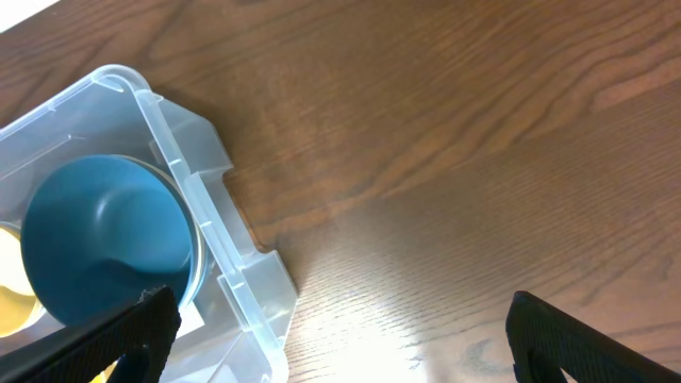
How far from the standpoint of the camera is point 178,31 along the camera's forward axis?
38.1cm

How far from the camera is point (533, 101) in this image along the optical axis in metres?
0.341

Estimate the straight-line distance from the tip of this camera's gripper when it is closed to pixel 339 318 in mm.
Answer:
307

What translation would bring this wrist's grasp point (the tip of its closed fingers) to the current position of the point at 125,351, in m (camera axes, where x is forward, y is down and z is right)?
(-0.018, 0.002, -0.048)

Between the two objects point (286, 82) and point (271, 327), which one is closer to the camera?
point (271, 327)

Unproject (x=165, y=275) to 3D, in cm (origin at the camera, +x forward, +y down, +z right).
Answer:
(36.7, 9.1, -18.4)

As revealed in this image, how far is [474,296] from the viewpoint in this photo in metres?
0.363

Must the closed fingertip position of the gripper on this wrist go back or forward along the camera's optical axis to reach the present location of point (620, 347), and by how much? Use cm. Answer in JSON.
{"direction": "back", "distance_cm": 3.2}

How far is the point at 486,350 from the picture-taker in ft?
1.198

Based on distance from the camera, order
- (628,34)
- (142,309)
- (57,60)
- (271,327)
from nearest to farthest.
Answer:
(142,309) < (271,327) < (628,34) < (57,60)

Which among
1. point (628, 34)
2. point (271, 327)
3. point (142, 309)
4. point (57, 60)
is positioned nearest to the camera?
point (142, 309)

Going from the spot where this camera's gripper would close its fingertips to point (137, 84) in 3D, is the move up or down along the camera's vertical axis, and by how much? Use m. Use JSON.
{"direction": "up", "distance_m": 0.113}

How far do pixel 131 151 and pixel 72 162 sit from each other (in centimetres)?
9.1

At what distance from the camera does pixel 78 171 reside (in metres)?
0.308

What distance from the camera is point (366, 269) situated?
37.5 centimetres

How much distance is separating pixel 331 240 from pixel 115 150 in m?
0.253

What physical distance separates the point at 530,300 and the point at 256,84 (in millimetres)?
351

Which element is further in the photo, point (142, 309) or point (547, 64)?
point (547, 64)

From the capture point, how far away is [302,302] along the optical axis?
0.387m

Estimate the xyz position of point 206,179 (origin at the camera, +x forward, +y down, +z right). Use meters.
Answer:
(0.330, -0.010, -0.125)

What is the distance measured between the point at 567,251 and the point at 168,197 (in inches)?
16.20

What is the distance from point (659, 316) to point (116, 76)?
0.533 m

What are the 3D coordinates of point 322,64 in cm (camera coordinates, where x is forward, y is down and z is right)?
(36.4, -13.3, -1.5)

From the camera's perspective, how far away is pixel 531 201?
0.348 metres

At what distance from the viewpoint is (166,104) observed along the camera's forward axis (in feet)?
0.891

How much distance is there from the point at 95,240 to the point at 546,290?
0.469m

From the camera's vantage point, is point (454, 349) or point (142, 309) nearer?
point (142, 309)
